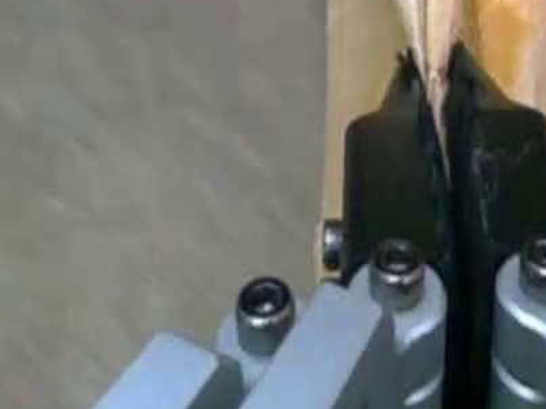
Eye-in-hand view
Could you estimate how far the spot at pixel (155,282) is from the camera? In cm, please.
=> 20.8 centimeters
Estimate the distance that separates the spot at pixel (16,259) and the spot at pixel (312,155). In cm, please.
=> 9.2 centimeters
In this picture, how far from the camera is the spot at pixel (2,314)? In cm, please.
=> 20.7 centimeters
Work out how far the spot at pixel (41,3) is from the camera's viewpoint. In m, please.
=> 0.235 meters
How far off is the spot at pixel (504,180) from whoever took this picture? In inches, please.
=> 3.9 inches
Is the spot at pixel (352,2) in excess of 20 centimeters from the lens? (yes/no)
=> no
